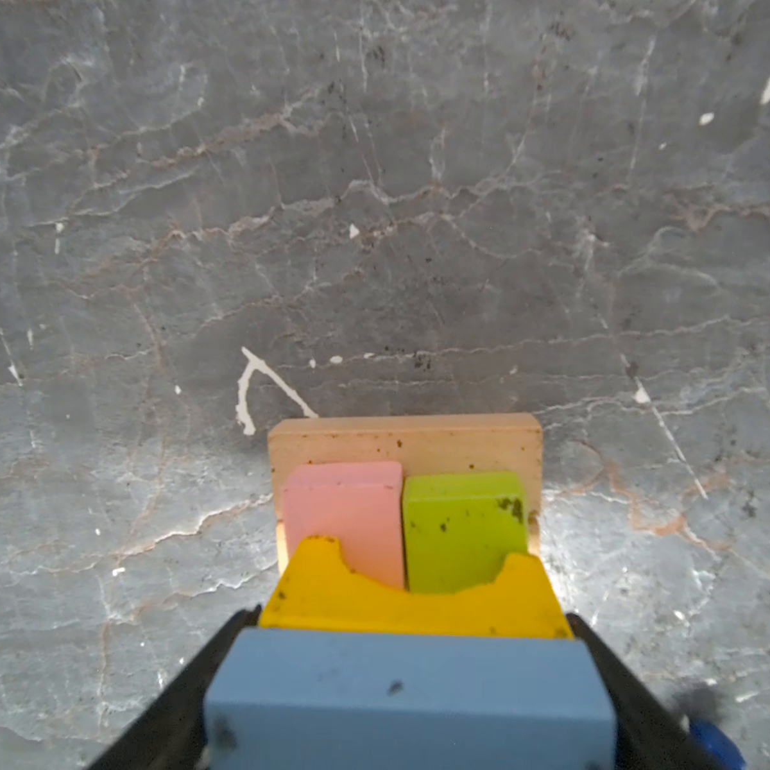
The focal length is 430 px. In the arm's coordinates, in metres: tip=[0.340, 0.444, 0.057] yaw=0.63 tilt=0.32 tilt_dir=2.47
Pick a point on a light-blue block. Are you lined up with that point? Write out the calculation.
Light-blue block: pixel (316, 699)
Spot straight below the gripper: (409, 593)
Gap right in the image ~ -0.010 m
Gap up in the image ~ 0.012 m (measured in the arm's xy plane; from this camera angle, the point appears below the landing spot)
Image right, in the arm's axes = (cos(yaw), sin(yaw)) = (cos(0.63), sin(0.63)) = (0.808, 0.589)
Image up, in the arm's axes = (-sin(yaw), cos(yaw)) = (-0.589, 0.808)
Move = gap right * image right + gap up * image up = -0.010 * (0.808, 0.589) + 0.012 * (-0.589, 0.808) = (-0.015, 0.004) m
New position = tip + move = (0.340, 0.444) + (-0.015, 0.004) = (0.325, 0.448) m
Distance to move = sqrt((-0.015)**2 + 0.004**2) = 0.016 m
Lined up (within 0.02 m)? 0.016 < 0.02, so yes
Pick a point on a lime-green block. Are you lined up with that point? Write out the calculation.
Lime-green block: pixel (462, 511)
Spot straight below the gripper: (409, 593)
Gap right in the image ~ 0.013 m
Gap up in the image ~ 0.021 m
Image right, in the arm's axes = (cos(yaw), sin(yaw)) = (cos(0.63), sin(0.63)) = (0.808, 0.589)
Image up, in the arm's axes = (-sin(yaw), cos(yaw)) = (-0.589, 0.808)
Move = gap right * image right + gap up * image up = 0.013 * (0.808, 0.589) + 0.021 * (-0.589, 0.808) = (-0.002, 0.025) m
New position = tip + move = (0.340, 0.444) + (-0.002, 0.025) = (0.338, 0.469) m
Distance to move = sqrt((-0.002)**2 + 0.025**2) = 0.025 m
Lined up (within 0.02 m)? 0.025 >= 0.02, so no
